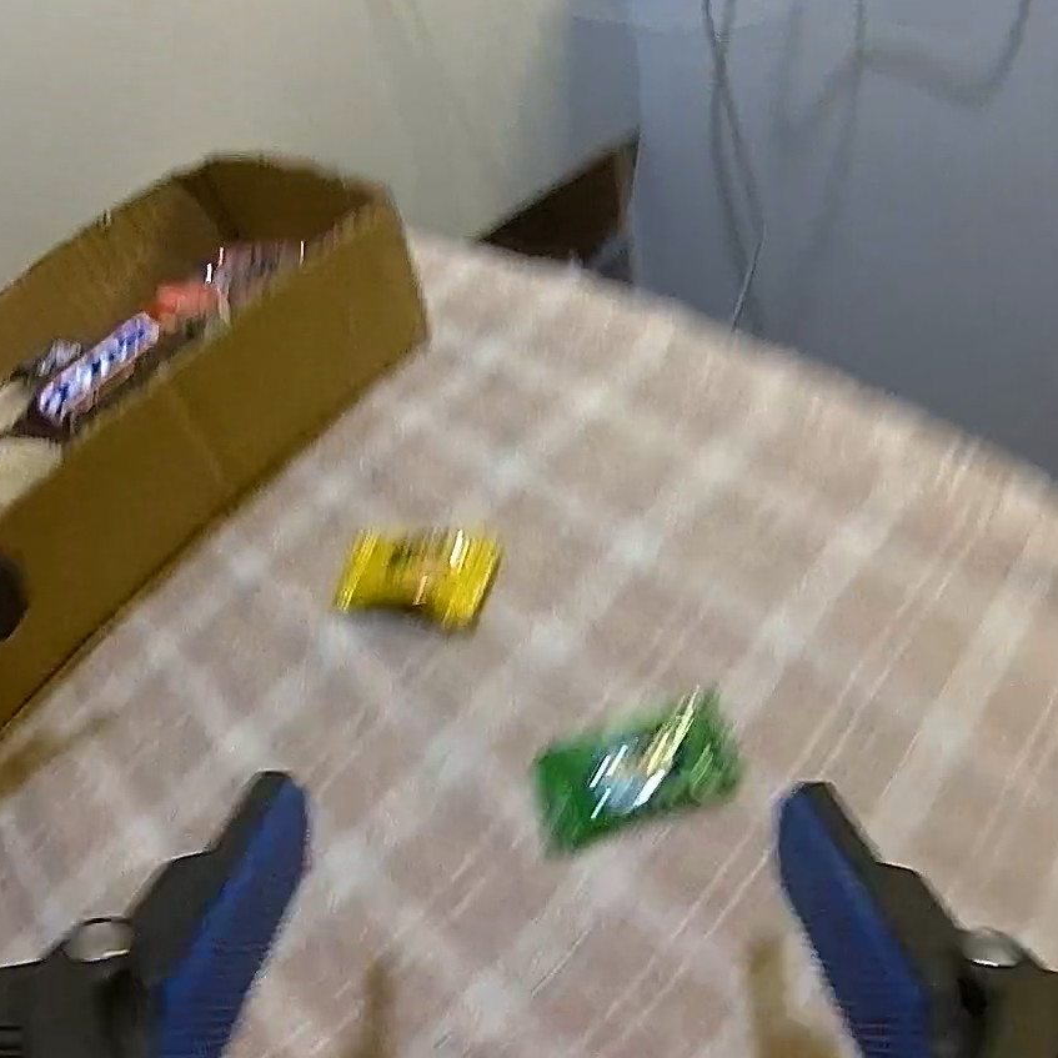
To make the yellow wrapper's bounding box enclose the green packet at (638, 771) as well, do you extend it on the left or right side?

Right

Sweeping across the image from its left edge, which of the yellow wrapper or the green packet at (638, 771) would the gripper draw level with first?

The yellow wrapper

Imagine arms parked at each side of the frame. Which arm, right or left, would need to stretch more to reach the box at (232, 422)?

Right

